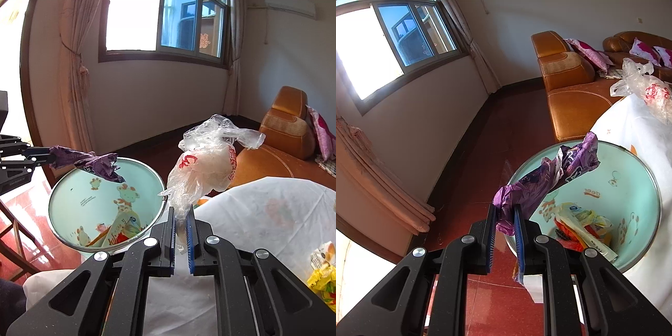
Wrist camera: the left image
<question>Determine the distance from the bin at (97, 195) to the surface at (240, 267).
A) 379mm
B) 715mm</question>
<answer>A</answer>
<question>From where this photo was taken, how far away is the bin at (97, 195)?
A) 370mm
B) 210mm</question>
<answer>A</answer>
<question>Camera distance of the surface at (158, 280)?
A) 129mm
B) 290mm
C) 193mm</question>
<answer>A</answer>
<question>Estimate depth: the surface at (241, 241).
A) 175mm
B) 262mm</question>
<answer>A</answer>
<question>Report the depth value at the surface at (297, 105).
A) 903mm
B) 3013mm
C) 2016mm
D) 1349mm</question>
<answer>A</answer>
